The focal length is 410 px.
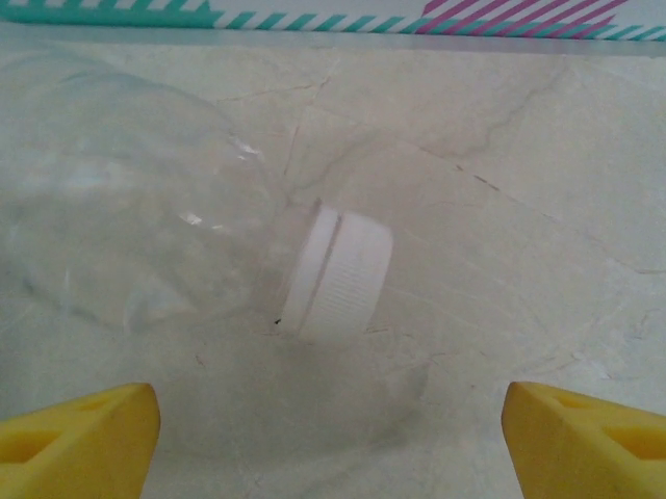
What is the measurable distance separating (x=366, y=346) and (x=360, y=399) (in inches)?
0.60

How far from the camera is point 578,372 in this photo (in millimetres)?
127

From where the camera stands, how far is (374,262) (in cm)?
12.4

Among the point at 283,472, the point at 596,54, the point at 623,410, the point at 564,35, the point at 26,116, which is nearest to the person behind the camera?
the point at 623,410

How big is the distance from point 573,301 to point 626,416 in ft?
0.226

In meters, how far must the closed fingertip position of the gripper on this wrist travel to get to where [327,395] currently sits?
0.026

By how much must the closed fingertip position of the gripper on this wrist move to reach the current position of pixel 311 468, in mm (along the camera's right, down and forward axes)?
(-5, 25, 19)

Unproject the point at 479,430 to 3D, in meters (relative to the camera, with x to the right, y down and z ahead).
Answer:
(0.045, 0.053, 0.119)

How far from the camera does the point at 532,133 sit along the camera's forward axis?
0.151 m

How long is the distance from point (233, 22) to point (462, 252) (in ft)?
0.426

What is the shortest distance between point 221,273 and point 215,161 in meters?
0.038

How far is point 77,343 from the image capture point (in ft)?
0.375

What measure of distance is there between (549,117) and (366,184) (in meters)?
0.078

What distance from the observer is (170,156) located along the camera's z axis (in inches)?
5.24

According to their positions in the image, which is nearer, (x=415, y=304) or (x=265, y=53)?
(x=415, y=304)

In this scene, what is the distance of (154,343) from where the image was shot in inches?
4.59

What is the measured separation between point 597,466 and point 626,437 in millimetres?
12

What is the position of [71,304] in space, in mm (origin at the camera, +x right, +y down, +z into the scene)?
(-74, 15, 117)

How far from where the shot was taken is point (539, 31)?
0.603ft

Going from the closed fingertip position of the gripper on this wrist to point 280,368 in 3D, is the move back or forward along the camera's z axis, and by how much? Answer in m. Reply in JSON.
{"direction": "forward", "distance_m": 0.025}

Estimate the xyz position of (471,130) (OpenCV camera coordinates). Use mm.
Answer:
(53, -44, 148)

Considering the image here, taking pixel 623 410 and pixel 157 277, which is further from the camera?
pixel 157 277

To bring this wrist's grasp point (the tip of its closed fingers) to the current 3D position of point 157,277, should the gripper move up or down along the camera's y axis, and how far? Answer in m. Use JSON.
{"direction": "up", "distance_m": 0.027}

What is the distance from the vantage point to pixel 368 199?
0.136m

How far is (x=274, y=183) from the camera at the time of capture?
134 millimetres

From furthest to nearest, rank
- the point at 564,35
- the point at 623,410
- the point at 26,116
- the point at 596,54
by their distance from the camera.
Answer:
the point at 564,35
the point at 596,54
the point at 26,116
the point at 623,410
